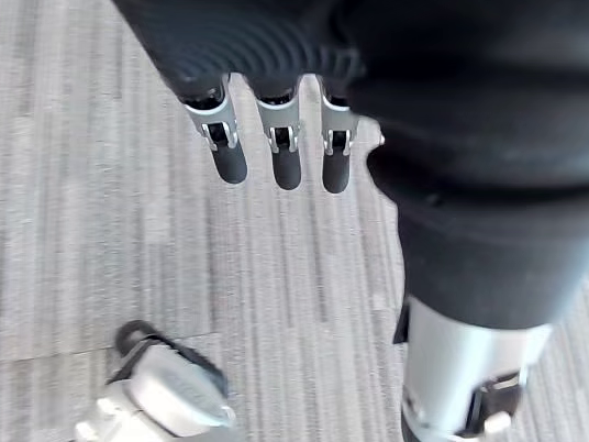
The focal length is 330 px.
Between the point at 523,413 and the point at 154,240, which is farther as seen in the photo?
the point at 523,413

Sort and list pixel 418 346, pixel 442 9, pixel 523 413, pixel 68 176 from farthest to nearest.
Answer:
pixel 523 413 > pixel 68 176 > pixel 418 346 > pixel 442 9

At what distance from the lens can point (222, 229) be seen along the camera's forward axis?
614mm

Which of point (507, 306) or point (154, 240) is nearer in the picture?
point (507, 306)

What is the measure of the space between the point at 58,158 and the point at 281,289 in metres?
0.410

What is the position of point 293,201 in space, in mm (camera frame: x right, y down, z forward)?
(1, -38, 678)

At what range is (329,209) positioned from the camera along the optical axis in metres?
0.702

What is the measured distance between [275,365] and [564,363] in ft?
2.818

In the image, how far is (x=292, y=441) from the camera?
556mm

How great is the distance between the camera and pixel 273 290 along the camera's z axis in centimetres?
61.5

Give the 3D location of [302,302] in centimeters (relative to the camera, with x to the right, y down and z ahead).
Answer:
(1.7, 15.7, 62.8)

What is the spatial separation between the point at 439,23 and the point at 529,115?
0.65 inches

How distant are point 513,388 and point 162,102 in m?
0.667

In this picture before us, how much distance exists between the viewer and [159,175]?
23.79 inches

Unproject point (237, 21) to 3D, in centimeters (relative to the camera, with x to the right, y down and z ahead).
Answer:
(-0.8, -3.0, 5.5)

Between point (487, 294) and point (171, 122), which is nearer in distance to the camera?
point (487, 294)

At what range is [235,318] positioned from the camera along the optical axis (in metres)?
0.580

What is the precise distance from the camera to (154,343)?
0.945ft

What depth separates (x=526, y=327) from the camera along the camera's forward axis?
0.095 meters

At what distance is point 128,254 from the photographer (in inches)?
21.84

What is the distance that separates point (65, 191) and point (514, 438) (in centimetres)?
106.2

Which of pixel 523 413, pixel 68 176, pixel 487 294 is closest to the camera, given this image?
pixel 487 294

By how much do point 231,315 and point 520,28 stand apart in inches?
23.14
